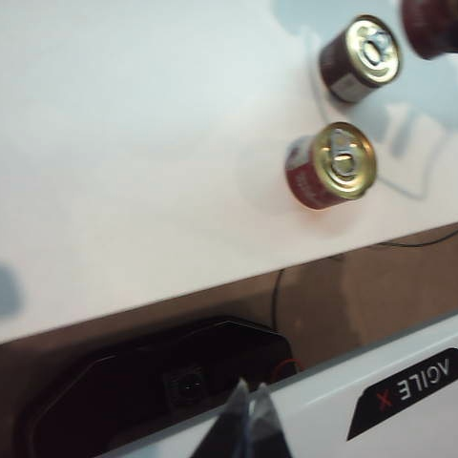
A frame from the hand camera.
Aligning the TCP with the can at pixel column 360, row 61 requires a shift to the right.
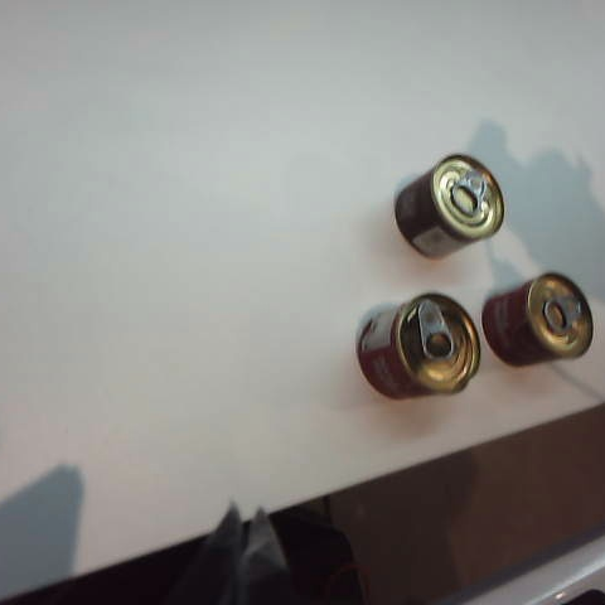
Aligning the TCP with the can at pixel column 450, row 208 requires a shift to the right.
